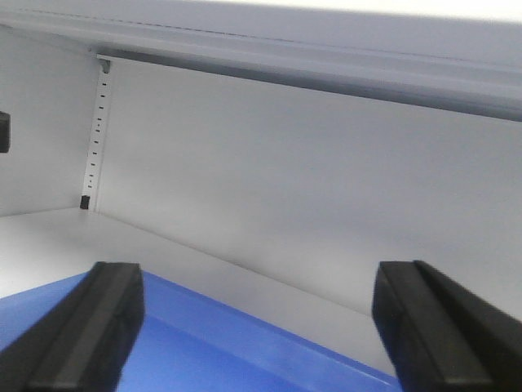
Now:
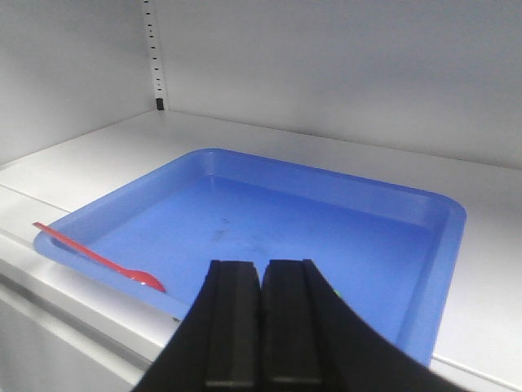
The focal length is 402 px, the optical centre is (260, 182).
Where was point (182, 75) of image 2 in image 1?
[120, 177]
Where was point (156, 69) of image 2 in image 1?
[92, 165]
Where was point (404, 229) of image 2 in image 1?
out of view
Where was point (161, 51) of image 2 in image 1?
[104, 147]
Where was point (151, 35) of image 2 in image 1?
[97, 129]
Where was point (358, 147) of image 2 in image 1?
[298, 294]
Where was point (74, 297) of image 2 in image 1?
out of view
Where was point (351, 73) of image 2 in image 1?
[301, 213]
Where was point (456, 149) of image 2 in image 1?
hidden
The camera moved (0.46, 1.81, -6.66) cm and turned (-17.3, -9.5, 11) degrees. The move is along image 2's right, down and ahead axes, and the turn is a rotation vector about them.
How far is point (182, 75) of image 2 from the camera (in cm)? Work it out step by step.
Match in image 1: (120, 177)
Lens distortion: small
Corrected for the turn = (120, 177) rotated by (17.3, 9.5, -11) degrees = (177, 76)
Disparity in x = 177 − 182 = -5 px, too small to triangulate
Depth by eye ≈ 75.9 cm
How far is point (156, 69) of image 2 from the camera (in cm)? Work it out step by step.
Match in image 1: (92, 165)
Lens distortion: small
Corrected for the turn = (92, 165) rotated by (17.3, 9.5, -11) degrees = (148, 70)
Disparity in x = 148 − 156 = -8 px, too small to triangulate
Depth by eye ≈ 77.5 cm
